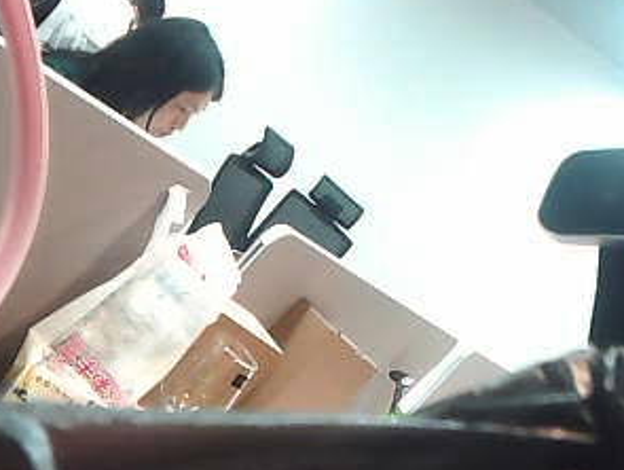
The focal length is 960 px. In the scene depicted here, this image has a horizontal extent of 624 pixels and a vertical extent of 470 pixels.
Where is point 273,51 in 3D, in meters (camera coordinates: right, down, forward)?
(-0.208, -0.995, 5.282)

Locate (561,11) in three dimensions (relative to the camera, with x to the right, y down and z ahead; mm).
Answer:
(1322, -1180, 5170)

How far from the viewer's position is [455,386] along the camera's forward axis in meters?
2.624

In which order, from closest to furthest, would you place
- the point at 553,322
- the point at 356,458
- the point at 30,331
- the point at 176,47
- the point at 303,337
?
the point at 356,458 → the point at 30,331 → the point at 303,337 → the point at 176,47 → the point at 553,322

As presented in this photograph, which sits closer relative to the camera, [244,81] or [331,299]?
[331,299]

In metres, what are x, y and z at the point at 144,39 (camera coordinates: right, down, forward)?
(-0.338, -0.395, 1.965)

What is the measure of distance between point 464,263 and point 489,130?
727mm

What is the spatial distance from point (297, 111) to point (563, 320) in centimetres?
176.9

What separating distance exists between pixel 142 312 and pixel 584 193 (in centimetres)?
74.0

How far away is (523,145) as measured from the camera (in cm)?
500.3

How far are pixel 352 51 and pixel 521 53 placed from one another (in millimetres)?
895

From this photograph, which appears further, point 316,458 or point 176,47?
point 176,47

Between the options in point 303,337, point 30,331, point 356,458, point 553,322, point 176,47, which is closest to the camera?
point 356,458

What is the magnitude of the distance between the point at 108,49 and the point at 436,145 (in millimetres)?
3271

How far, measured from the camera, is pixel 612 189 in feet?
0.783

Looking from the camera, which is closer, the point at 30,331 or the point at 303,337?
the point at 30,331

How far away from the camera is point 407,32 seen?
205.89 inches

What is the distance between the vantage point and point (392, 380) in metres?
2.056

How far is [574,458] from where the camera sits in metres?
0.137

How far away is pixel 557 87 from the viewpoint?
5073mm

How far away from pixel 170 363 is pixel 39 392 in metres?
0.154

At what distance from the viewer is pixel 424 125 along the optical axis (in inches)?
200.34

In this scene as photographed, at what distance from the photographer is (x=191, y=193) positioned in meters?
0.987
